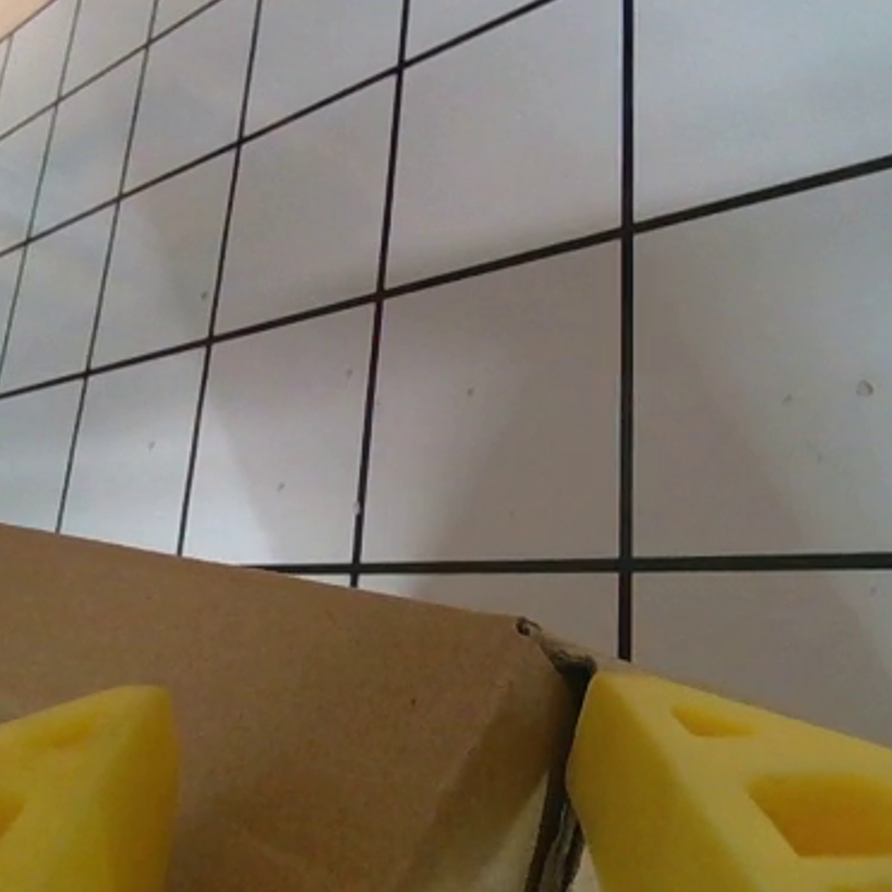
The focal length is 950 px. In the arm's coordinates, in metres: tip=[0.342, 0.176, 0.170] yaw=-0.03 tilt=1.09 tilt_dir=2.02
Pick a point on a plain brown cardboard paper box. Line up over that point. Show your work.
Plain brown cardboard paper box: at (375, 739)
Where the gripper would land: (382, 733)
Gap right in the image ~ 0.000 m
Gap up in the image ~ -0.001 m
Image right, in the arm's axes = (cos(yaw), sin(yaw)) = (cos(-0.03), sin(-0.03)) = (1.000, -0.030)
Image up, in the arm's axes = (-sin(yaw), cos(yaw)) = (0.030, 1.000)
Move = gap right * image right + gap up * image up = 0.000 * (1.000, -0.030) + (-0.001) * (0.030, 1.000) = (0.000, -0.001) m
New position = tip + move = (0.342, 0.176) + (0.000, -0.001) = (0.342, 0.175) m
Length of the move = sqrt(0.000**2 + (-0.001)**2) = 0.001 m
Lined up to begin with (within 0.02 m)? 0.001 < 0.02, so yes
